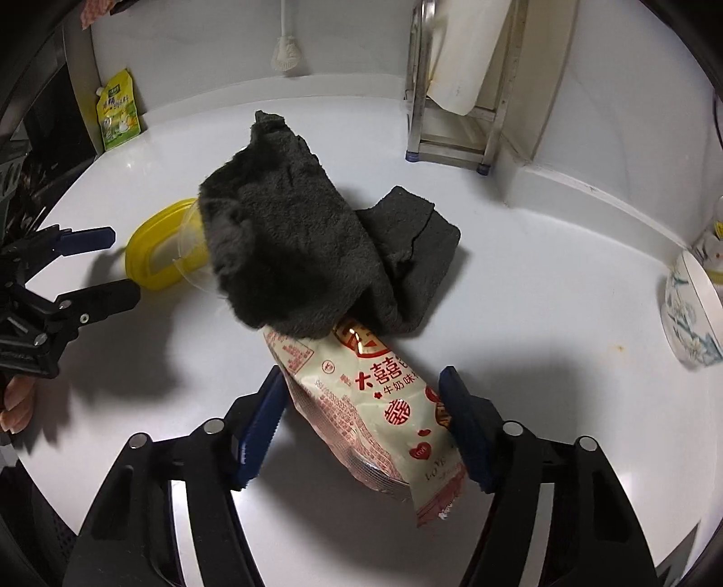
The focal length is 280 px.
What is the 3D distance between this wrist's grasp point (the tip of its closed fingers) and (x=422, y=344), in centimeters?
3.5

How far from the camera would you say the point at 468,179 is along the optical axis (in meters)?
0.219

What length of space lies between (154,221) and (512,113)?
31.3 centimetres

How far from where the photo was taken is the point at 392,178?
0.213 meters

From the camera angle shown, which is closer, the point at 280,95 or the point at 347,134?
the point at 347,134

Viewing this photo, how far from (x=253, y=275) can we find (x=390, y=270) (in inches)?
3.30

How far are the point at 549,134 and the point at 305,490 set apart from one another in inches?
10.84

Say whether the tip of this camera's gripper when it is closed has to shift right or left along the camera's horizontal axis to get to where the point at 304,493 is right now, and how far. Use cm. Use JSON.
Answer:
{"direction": "left", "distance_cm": 2.6}

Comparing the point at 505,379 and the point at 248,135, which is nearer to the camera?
the point at 505,379

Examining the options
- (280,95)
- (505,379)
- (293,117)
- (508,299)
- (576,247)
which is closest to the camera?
(505,379)

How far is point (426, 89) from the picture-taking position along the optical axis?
0.166 metres

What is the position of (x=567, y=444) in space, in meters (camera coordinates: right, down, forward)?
(0.067, 0.045, 0.065)

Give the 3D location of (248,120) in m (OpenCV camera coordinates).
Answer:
(-0.163, -0.267, 0.304)

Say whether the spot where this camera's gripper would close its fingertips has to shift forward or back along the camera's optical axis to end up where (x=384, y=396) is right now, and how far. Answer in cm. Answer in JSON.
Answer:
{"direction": "back", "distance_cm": 4.1}

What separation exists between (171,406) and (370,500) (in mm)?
109

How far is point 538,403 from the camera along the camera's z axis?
0.392 feet

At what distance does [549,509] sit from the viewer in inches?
3.48

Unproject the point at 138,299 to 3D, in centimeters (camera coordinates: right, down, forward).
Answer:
(-12.8, -0.5, 12.1)

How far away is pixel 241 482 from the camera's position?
0.202 feet

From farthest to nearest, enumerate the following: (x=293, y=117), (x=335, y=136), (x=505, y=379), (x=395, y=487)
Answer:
(x=293, y=117) → (x=335, y=136) → (x=505, y=379) → (x=395, y=487)

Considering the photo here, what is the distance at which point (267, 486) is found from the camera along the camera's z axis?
0.099 metres

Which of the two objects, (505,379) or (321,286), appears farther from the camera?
(505,379)

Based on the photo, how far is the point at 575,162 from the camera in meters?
0.158

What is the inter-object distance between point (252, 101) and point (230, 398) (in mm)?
482

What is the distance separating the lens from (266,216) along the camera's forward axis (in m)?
0.092

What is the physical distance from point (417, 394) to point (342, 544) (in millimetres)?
77

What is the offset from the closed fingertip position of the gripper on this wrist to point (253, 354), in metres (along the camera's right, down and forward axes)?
(-0.057, -0.013, 0.003)
